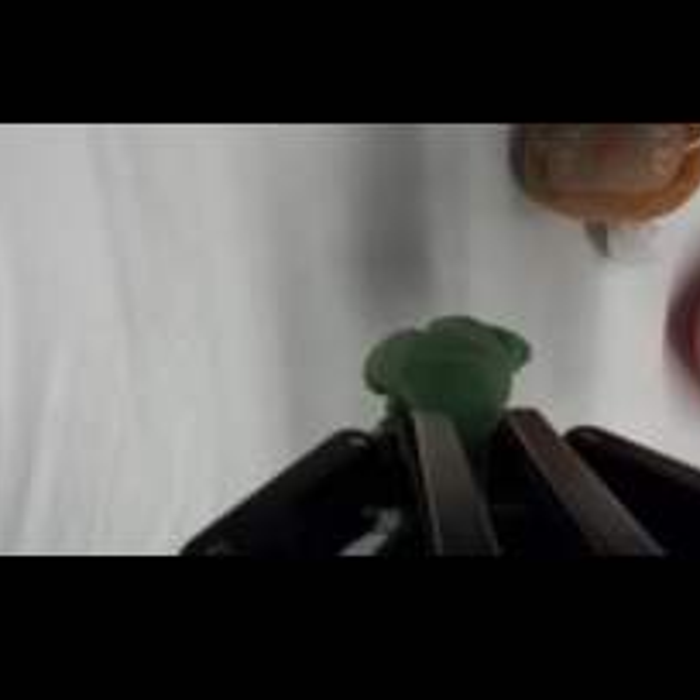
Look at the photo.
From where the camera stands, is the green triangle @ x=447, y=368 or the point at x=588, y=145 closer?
The green triangle @ x=447, y=368.
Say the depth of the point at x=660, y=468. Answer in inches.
3.6 inches.
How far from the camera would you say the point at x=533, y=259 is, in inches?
12.5 inches.
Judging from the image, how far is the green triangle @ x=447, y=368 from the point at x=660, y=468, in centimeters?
5.9 centimeters.
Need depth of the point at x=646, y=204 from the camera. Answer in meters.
0.239 meters.
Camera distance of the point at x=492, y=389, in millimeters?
127 millimeters.
